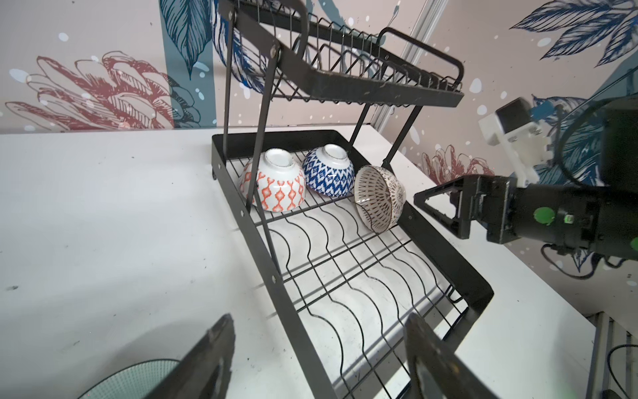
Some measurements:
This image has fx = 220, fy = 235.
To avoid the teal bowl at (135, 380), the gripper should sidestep right.
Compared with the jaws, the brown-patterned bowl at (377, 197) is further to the right in the image.
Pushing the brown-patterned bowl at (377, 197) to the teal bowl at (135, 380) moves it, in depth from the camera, closer
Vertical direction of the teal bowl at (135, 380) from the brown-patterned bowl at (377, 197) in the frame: down
